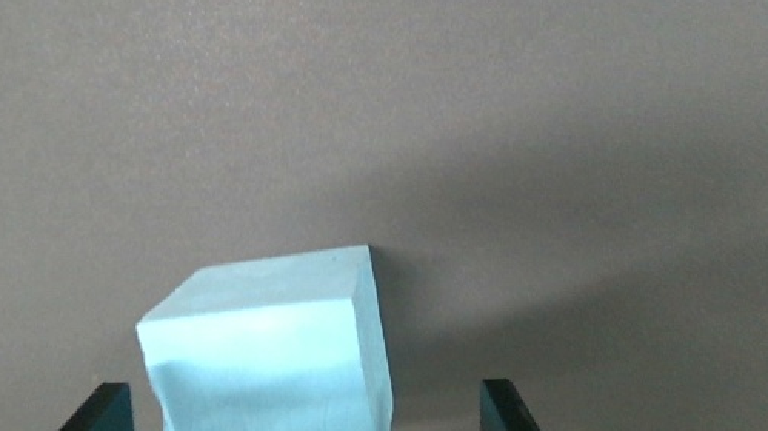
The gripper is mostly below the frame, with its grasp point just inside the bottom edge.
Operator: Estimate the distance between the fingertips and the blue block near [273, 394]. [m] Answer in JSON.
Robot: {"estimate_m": 0.022}
